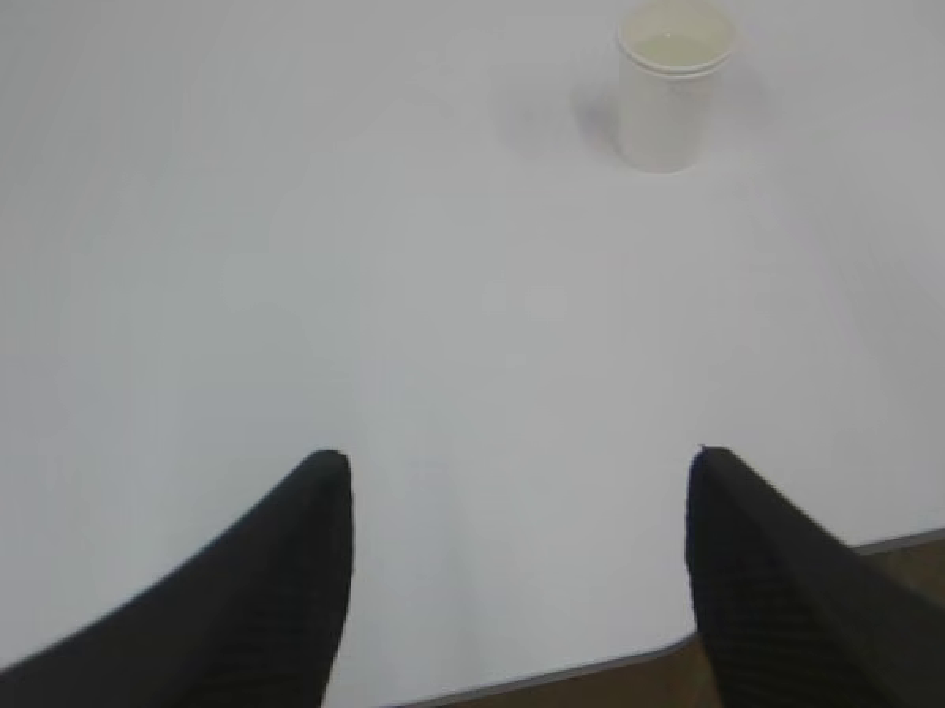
> How far would the fingers have to move in a straight line to touch the cup @ (675,40)? A rough figure will do.
Roughly 17 inches.
